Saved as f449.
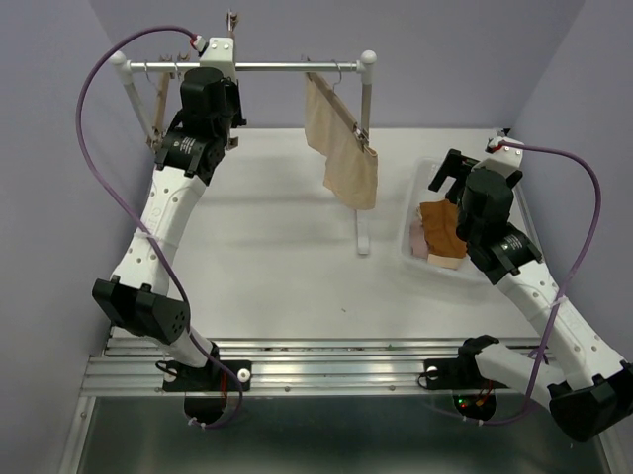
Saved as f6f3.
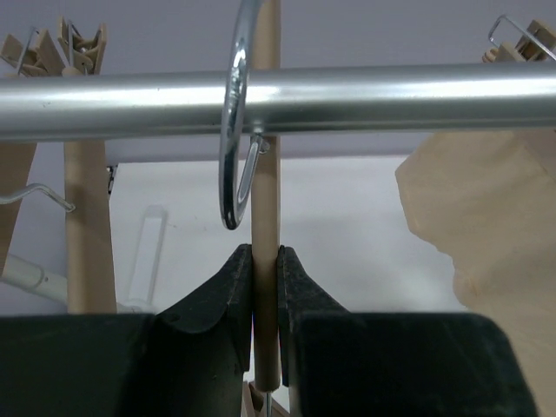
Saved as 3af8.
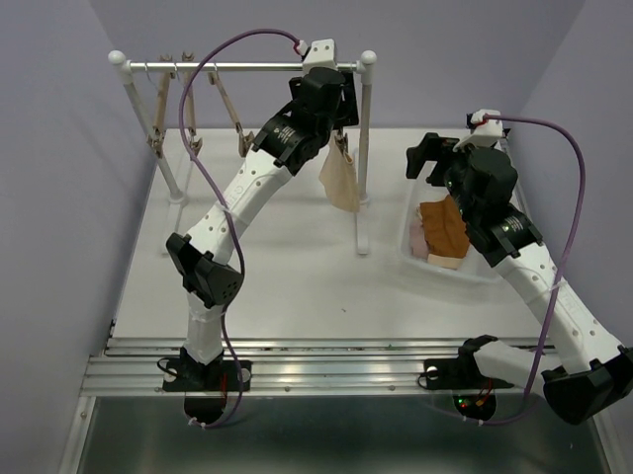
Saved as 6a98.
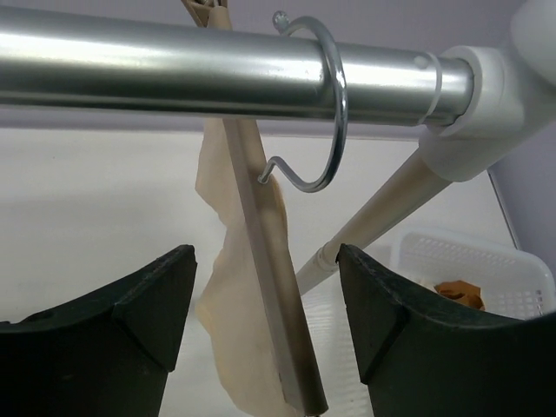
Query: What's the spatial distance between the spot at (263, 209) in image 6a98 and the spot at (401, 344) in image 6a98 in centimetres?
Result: 7.9
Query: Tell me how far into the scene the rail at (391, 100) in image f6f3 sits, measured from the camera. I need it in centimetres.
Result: 10.2
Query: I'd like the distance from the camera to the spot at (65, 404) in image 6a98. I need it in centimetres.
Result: 6.5
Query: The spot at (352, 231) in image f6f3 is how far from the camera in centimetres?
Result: 56.7
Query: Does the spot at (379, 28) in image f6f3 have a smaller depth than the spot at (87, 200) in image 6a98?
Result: Yep
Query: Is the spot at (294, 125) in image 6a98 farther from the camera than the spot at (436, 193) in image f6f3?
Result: Yep
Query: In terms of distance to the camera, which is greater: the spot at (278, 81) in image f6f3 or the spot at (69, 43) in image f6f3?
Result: spot at (69, 43) in image f6f3
